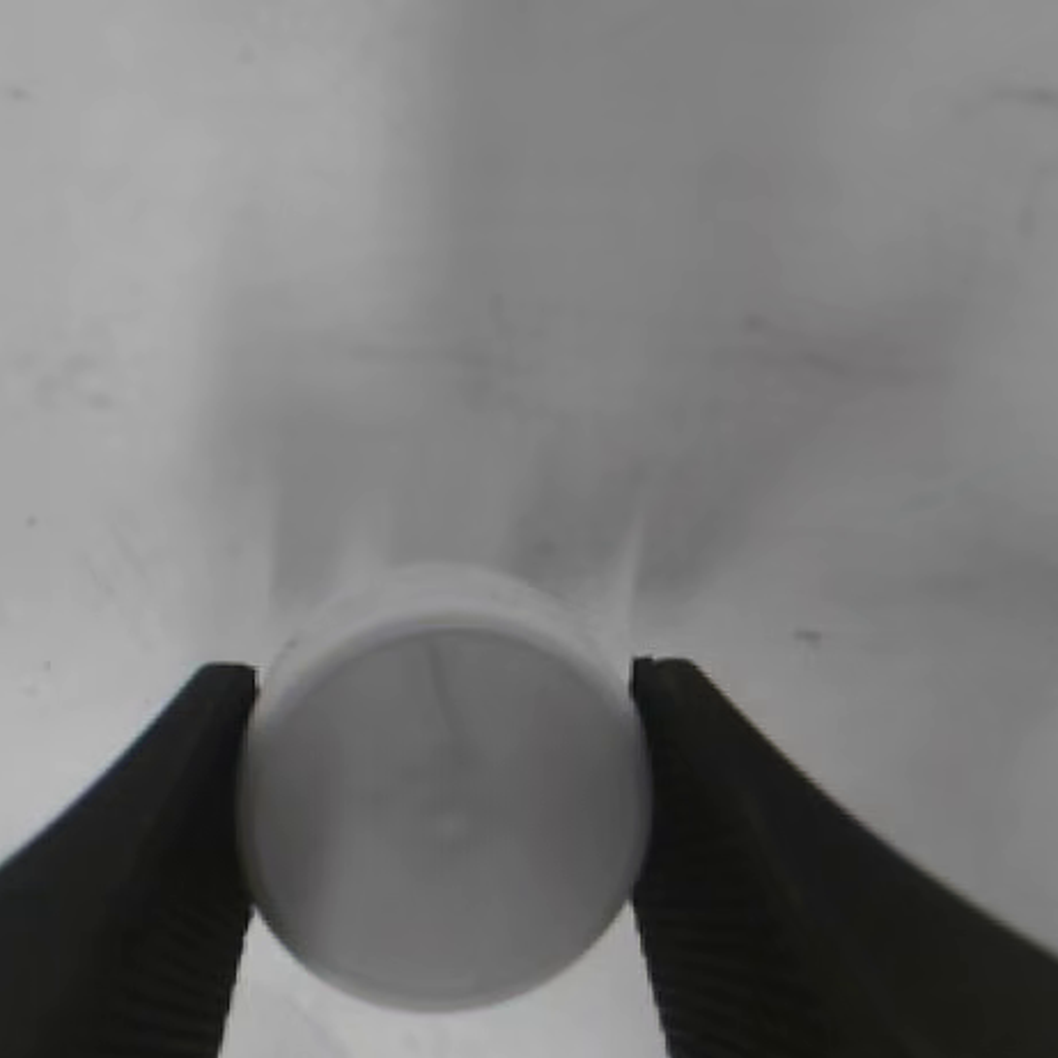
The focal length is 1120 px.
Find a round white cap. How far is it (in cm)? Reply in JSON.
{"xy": [441, 788], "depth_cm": 10.2}
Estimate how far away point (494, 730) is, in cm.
10.1
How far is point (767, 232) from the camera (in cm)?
12.2
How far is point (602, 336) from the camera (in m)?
0.126
